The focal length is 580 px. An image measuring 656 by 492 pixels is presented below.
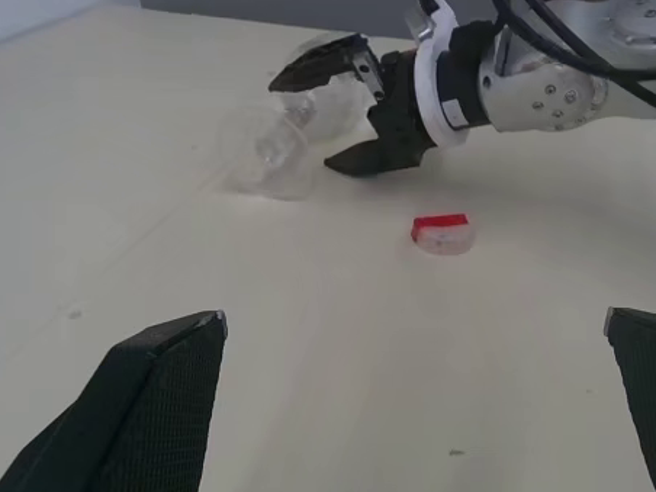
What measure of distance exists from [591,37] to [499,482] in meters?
0.209

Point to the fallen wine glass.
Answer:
(269, 153)

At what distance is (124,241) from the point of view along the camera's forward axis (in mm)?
361

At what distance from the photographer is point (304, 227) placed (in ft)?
1.193

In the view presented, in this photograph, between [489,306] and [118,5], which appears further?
[118,5]

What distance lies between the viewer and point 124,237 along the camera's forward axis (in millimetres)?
365

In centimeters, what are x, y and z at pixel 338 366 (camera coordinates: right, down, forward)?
(0.6, 5.8, 27.2)

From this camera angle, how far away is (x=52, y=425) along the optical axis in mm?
69

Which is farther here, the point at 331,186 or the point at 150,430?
the point at 331,186

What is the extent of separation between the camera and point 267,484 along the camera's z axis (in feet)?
0.737

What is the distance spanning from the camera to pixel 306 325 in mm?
296

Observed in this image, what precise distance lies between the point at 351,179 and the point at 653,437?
330mm

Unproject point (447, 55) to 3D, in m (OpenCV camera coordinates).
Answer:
(0.067, -0.106, 0.318)

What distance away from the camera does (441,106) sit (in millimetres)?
328

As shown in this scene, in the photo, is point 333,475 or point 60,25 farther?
point 60,25

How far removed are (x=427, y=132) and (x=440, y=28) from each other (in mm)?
58

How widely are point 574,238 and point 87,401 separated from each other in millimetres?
323

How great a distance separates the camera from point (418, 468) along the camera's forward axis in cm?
22.6
